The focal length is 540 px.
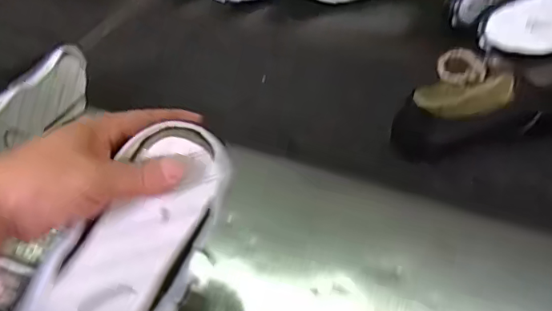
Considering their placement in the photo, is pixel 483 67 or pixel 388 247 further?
pixel 483 67

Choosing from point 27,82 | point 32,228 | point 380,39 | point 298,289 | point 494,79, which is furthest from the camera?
point 380,39

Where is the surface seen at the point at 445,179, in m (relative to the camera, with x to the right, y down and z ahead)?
(0.181, 0.027, 0.599)

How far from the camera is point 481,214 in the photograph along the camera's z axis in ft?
1.803

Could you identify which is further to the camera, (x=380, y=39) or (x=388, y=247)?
(x=380, y=39)

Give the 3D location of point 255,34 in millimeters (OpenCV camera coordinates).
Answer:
(-37, -203, 924)

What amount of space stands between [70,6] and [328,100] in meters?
0.545

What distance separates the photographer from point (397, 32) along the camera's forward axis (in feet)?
3.105

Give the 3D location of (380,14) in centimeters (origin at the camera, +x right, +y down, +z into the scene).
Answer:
(17.7, -23.9, 96.0)

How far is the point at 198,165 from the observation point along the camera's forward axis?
0.349 meters

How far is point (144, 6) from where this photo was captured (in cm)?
89.9

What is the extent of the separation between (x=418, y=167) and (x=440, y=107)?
0.070 m

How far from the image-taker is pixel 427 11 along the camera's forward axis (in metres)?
0.963

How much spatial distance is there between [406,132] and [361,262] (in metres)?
0.202

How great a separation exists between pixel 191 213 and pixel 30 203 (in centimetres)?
9.9

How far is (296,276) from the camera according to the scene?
0.465 meters

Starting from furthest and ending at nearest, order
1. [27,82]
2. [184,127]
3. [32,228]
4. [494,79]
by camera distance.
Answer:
[494,79] > [27,82] > [184,127] > [32,228]

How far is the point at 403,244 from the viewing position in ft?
1.634

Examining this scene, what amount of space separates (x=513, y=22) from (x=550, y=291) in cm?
43.8

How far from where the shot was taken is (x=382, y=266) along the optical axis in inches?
18.67

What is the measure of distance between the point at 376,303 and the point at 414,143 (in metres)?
0.233

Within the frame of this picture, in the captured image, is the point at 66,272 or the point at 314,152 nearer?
the point at 66,272

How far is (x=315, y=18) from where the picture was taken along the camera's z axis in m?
0.951
